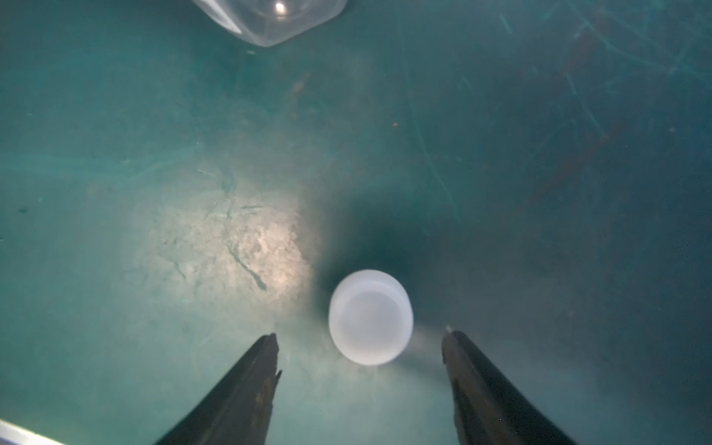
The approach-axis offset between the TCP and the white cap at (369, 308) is 21 millimeters.
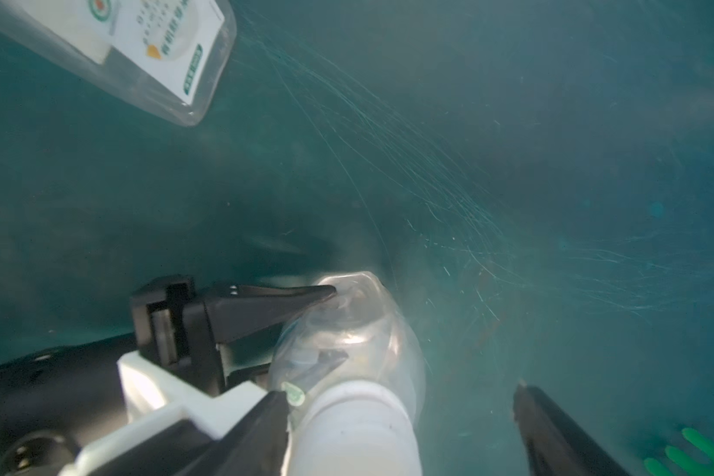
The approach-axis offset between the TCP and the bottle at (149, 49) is 115 millimeters.
